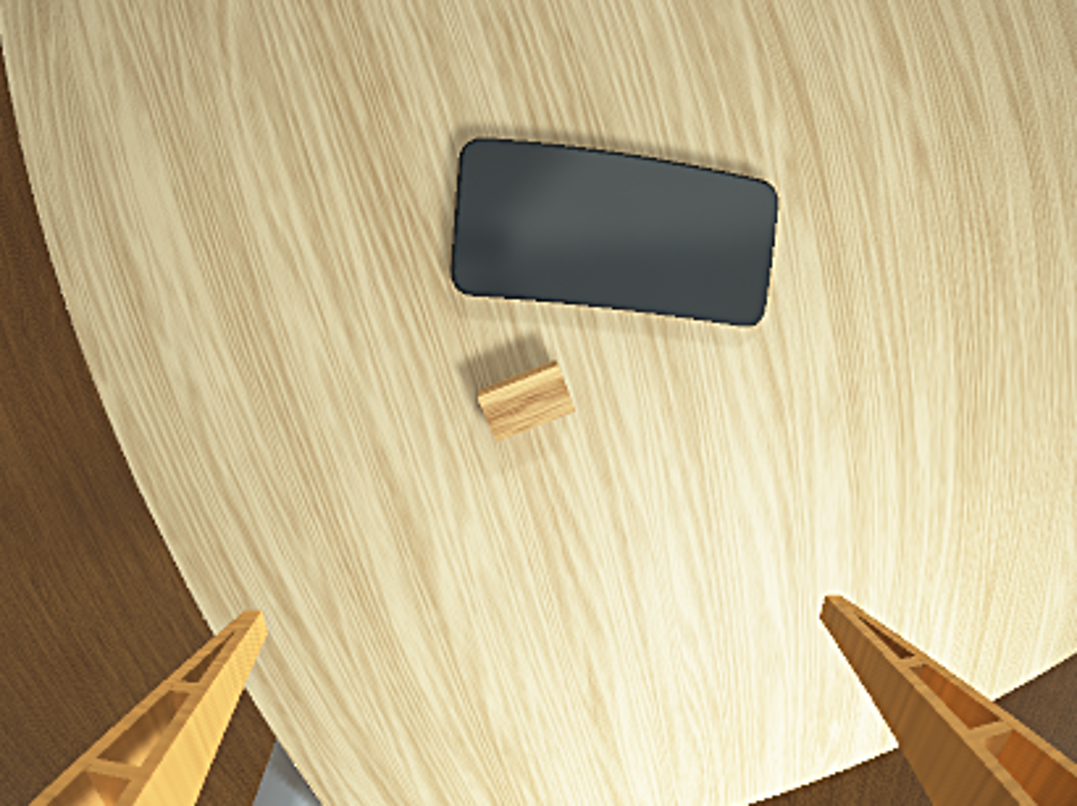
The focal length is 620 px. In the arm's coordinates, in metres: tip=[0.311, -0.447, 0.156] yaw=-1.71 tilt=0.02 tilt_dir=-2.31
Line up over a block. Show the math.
Block: pixel (526, 400)
Going straight down, the gripper lands at: (511, 394)
Gap right in the image ≈ 0.006 m
Gap up in the image ≈ -0.003 m
Image right, in the arm's axes = (cos(yaw), sin(yaw)) = (cos(-1.71), sin(-1.71)) = (-0.139, -0.990)
Image up, in the arm's axes = (-sin(yaw), cos(yaw)) = (0.990, -0.139)
Move = gap right × image right + gap up × image up = 0.006 × (-0.139, -0.990) + (-0.003) × (0.990, -0.139) = (-0.004, -0.006) m
Goal = tip + move = (0.311, -0.447) + (-0.004, -0.006) = (0.307, -0.453) m
Length of the move = √((-0.004)² + (-0.006)²) = 0.007 m
Lined up before moving (within 0.02 m)? 0.007 < 0.02, so yes
